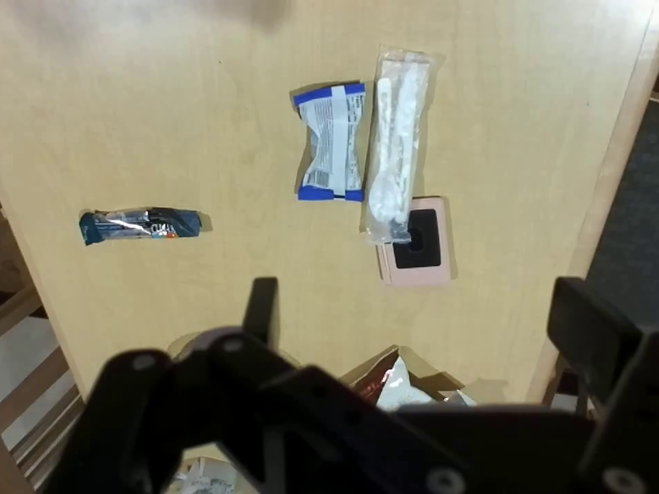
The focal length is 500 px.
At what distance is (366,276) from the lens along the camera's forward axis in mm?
623

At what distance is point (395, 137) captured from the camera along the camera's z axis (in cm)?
50.2

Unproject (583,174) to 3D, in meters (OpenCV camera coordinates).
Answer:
(0.253, -0.072, 0.504)

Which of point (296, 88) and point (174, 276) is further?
point (174, 276)

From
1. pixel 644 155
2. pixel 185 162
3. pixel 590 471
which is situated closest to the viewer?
pixel 590 471

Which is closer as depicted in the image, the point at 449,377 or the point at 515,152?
the point at 515,152

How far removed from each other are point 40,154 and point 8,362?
1584mm

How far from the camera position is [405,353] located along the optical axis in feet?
2.23

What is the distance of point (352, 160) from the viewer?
0.52 metres

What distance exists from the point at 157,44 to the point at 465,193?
0.35 meters

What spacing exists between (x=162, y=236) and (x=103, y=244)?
4.38 inches

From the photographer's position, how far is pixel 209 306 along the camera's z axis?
711 millimetres

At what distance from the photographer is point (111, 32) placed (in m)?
0.52

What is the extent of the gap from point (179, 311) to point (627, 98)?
0.60 m

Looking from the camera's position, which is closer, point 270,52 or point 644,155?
point 270,52

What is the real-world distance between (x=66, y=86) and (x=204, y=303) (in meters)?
0.32

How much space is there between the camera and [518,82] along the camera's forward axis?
1.537ft

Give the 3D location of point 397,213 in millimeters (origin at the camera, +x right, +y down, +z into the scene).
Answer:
(72, -36, 541)

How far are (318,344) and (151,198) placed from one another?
0.30 m

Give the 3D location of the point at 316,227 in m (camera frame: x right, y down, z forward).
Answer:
(-0.016, -0.023, 0.599)

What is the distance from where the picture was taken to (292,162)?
55.8cm

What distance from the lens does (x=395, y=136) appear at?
0.50 metres

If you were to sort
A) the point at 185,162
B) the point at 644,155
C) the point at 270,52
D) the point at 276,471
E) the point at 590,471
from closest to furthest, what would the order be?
1. the point at 590,471
2. the point at 276,471
3. the point at 270,52
4. the point at 185,162
5. the point at 644,155
